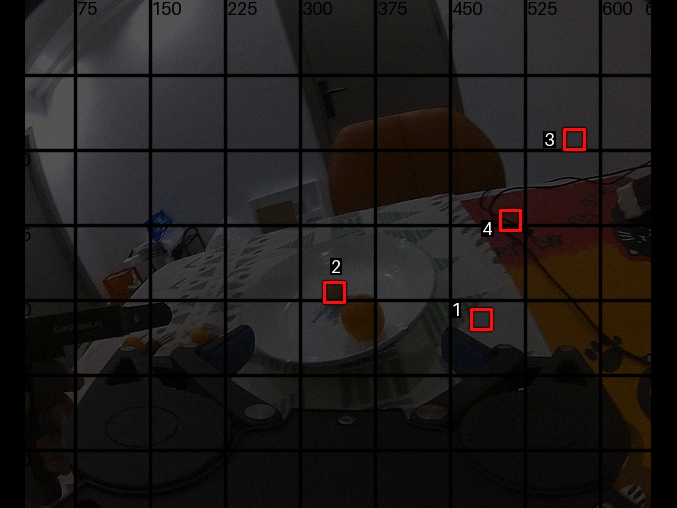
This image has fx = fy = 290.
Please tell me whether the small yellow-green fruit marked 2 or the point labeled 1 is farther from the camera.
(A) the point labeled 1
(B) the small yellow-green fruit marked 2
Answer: (B) the small yellow-green fruit marked 2
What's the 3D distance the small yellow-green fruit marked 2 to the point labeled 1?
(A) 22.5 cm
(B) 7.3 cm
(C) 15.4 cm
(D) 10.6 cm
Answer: (C) 15.4 cm
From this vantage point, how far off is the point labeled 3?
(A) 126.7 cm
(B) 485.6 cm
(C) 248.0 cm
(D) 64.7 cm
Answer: (D) 64.7 cm
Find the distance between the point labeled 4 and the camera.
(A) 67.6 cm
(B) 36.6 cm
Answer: (B) 36.6 cm
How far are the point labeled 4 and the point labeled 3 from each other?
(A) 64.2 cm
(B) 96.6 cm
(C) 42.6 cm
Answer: (A) 64.2 cm
